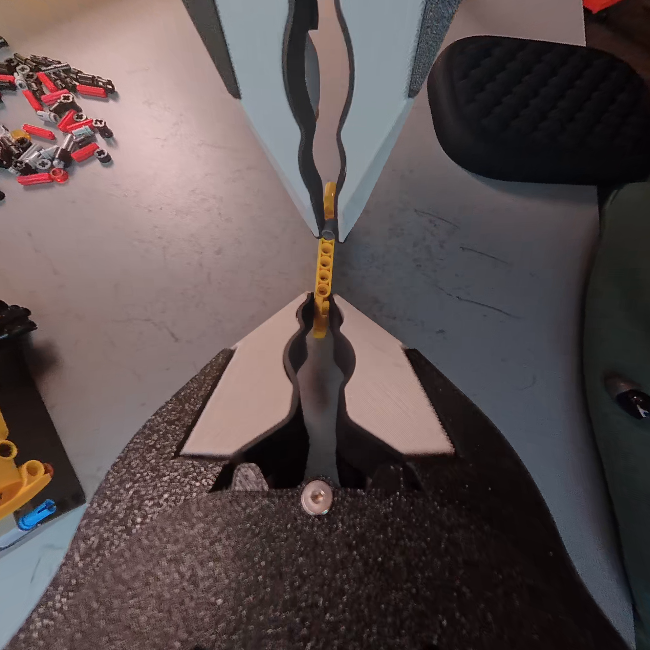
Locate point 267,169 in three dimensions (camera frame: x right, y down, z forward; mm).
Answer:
(-39, -105, 184)

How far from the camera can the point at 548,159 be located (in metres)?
0.20

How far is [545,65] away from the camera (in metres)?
0.21

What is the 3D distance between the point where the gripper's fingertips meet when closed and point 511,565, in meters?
0.12

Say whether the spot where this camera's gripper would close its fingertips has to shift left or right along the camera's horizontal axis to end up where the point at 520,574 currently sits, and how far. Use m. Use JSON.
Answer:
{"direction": "right", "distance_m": 0.031}

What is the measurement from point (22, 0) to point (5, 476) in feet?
1.05

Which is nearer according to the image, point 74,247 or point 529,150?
point 74,247

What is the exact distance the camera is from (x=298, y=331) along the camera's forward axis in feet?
0.34

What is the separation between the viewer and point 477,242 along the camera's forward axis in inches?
7.42

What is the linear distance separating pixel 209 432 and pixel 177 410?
13 mm

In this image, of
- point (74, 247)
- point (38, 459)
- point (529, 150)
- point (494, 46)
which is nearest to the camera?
point (38, 459)

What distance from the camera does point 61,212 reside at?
0.16 m

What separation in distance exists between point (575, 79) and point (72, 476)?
41.6 centimetres

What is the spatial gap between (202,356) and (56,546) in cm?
9.9

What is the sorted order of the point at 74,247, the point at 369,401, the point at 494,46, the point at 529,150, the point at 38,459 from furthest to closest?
the point at 494,46, the point at 529,150, the point at 74,247, the point at 38,459, the point at 369,401

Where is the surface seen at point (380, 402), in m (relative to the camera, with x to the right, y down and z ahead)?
(0.016, 0.022, 0.077)

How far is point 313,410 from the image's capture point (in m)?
0.15

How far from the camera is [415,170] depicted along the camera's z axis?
199 millimetres

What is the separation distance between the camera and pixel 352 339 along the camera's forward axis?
0.331 feet

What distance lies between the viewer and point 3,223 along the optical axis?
154 millimetres

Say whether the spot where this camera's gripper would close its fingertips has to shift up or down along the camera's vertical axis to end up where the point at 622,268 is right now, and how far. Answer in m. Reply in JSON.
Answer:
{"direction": "up", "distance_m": 0.020}

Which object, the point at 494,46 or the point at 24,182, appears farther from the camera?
the point at 494,46

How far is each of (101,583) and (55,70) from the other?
0.28 metres

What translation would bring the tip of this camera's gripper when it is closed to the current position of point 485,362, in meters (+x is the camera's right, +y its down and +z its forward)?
(0.098, 0.037, 0.014)

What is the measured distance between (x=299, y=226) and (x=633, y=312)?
0.20 m

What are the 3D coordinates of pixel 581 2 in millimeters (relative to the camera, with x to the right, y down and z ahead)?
(258, -325, 275)

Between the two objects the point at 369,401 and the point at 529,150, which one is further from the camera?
the point at 529,150
